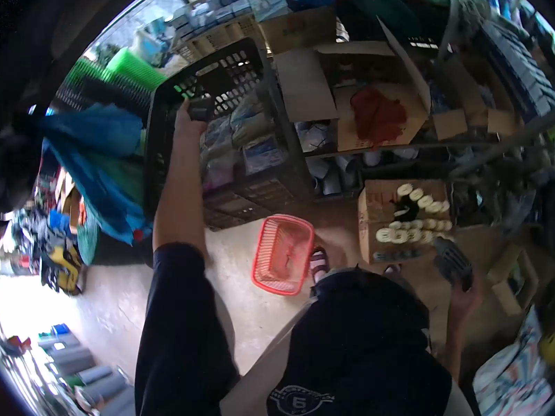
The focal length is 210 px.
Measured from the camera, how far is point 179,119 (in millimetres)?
403

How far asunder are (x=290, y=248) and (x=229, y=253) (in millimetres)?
455

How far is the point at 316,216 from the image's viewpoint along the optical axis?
1.45m

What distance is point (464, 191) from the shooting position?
3.009 feet

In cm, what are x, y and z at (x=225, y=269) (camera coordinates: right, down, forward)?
(-38.7, 45.5, 150.1)

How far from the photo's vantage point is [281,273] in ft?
4.58

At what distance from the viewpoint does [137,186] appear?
40.6 centimetres

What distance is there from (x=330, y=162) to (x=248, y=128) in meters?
0.51

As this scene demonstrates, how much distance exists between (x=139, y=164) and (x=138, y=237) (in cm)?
17.0

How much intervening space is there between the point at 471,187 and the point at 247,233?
5.100 ft

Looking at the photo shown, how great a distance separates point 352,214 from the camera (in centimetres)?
144.0

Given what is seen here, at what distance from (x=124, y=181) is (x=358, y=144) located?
1.964 feet

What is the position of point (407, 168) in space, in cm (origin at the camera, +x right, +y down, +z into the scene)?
(69.5, -22.0, 98.3)

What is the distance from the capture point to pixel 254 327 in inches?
51.91

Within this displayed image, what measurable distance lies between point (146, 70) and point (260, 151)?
1219 mm

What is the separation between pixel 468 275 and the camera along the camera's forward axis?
301mm

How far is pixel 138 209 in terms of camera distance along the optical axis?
39.7cm

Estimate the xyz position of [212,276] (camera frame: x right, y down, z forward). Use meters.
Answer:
(-0.490, 0.510, 1.491)
